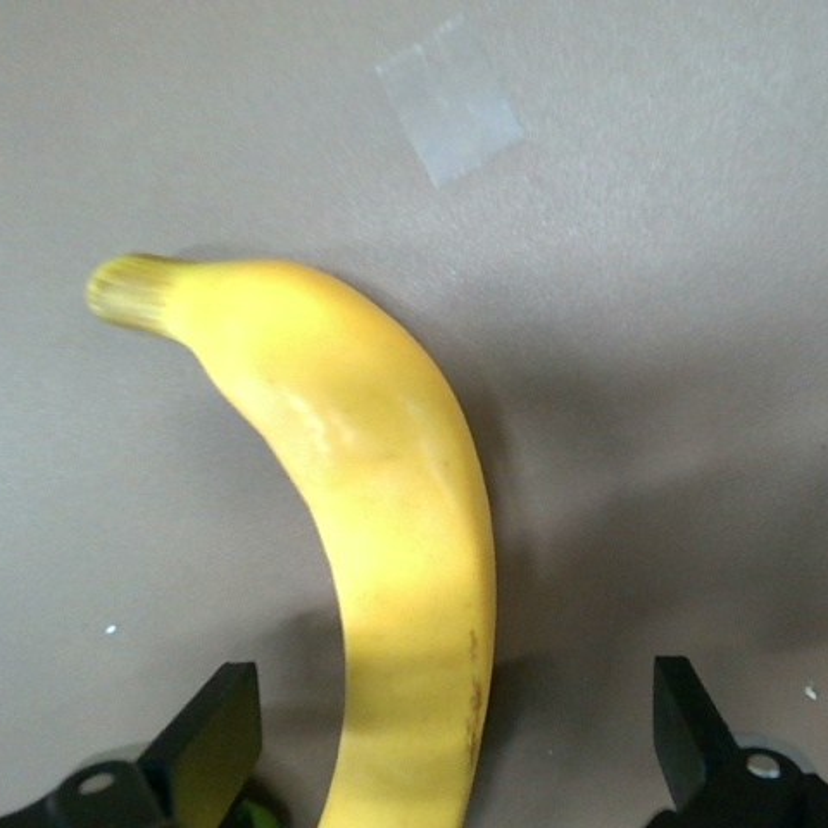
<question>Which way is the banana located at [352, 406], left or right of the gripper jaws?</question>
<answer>left</answer>
